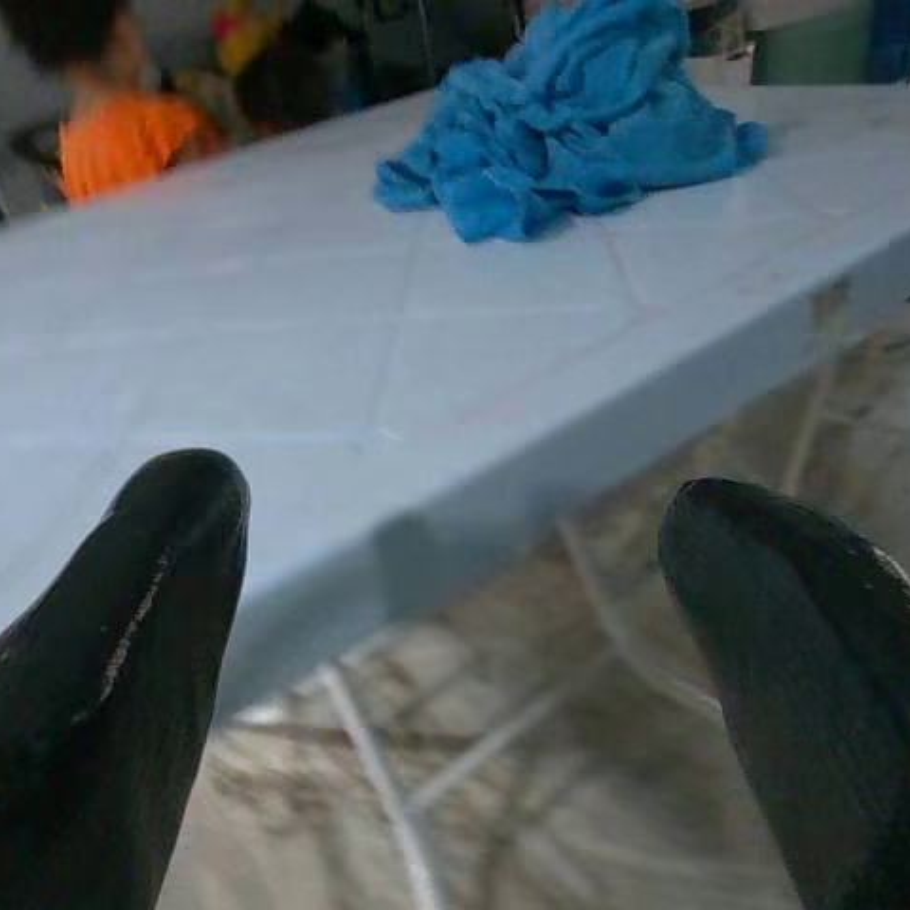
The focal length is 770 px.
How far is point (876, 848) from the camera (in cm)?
6.4
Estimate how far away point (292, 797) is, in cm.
100.9
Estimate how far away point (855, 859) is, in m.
0.067
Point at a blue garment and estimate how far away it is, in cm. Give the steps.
Location: (577, 116)
Edge pixels: (375, 175), (688, 77)
Apparent size = sqrt((688 - 375)^2 + (175 - 77)^2) = 328 px
Real size ≈ 21.7 cm
Distance from the camera = focal length * real size / apparent size = 770 * 21.7 / 328 = 50.9 cm
